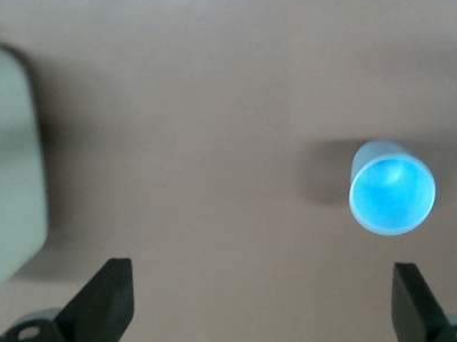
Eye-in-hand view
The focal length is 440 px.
How far is the blue cup displaced sideways from the gripper fingers, in metres? A rough figure will do. Use a full sentence.
=> The left/right gap between the gripper fingers and the blue cup measures 0.12 meters right.
In gripper-forward terms, how far away is the blue cup from the tips, in metres? A rough figure will do. Use a full sentence.
=> Along the gripper's pointing direction, the blue cup lies ahead of the fingertips by 0.30 meters.
